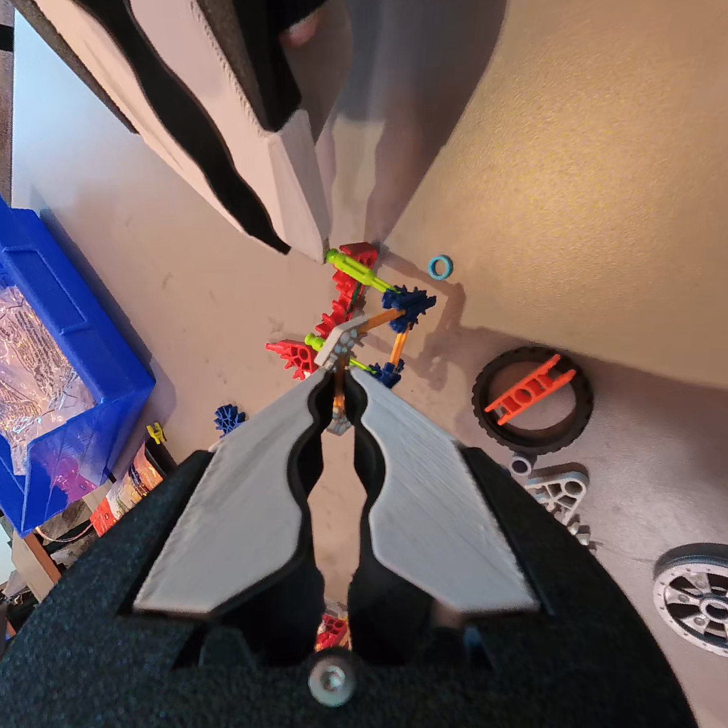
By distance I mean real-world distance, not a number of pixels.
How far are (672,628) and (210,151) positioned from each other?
0.248 m

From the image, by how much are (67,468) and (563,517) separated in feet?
1.275

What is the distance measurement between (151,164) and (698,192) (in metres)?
0.267

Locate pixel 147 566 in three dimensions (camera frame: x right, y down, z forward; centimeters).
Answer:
(-3.6, 3.4, 6.4)

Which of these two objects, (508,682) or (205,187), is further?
(205,187)

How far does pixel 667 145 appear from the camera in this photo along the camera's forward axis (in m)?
0.133

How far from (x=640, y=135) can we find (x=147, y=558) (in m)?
0.168

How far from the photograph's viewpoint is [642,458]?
157 mm

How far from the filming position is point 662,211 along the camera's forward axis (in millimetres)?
137

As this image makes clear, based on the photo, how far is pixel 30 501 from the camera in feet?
1.128

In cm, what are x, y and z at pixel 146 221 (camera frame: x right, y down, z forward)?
(-14.5, -9.1, 28.1)

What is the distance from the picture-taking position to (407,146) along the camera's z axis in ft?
0.570

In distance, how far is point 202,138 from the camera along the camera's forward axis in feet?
0.488

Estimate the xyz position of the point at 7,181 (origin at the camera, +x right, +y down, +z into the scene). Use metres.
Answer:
(-1.670, -0.831, 1.973)

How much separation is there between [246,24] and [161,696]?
12.2 centimetres

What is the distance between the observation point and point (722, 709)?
0.163 m

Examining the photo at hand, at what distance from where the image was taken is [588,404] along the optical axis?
15.5cm

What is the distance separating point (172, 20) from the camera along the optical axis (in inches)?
4.08

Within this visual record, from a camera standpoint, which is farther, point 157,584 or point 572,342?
point 572,342

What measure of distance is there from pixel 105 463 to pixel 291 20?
0.456 meters
